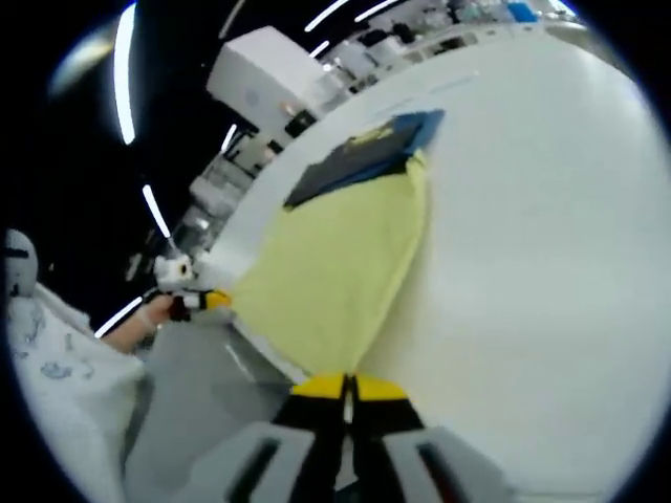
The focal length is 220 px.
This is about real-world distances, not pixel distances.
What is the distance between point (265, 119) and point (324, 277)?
3408 mm

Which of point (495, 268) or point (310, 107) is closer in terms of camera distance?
point (495, 268)

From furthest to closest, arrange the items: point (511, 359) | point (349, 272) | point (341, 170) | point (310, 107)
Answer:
1. point (310, 107)
2. point (341, 170)
3. point (349, 272)
4. point (511, 359)

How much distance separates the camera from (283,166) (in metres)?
1.002

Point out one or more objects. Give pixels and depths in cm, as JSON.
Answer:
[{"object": "dark sheet", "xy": [362, 157], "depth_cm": 31.3}, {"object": "yellow garment", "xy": [336, 262], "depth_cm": 23.2}]

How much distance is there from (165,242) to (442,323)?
21.633ft

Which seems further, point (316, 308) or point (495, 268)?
point (316, 308)

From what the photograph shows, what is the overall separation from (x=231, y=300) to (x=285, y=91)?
289.4cm

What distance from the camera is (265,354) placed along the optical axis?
262 millimetres

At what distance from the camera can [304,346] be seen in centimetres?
20.4

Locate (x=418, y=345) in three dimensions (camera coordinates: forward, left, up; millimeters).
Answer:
(138, -50, -50)

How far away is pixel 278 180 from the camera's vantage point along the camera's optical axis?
2.729 ft

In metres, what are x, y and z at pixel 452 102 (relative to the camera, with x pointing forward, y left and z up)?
(0.262, -0.186, 0.295)

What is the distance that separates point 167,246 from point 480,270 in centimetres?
659.5

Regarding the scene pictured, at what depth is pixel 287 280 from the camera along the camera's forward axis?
0.288 metres

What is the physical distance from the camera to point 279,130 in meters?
2.669

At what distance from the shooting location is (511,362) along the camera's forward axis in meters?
0.091

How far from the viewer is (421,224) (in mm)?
184
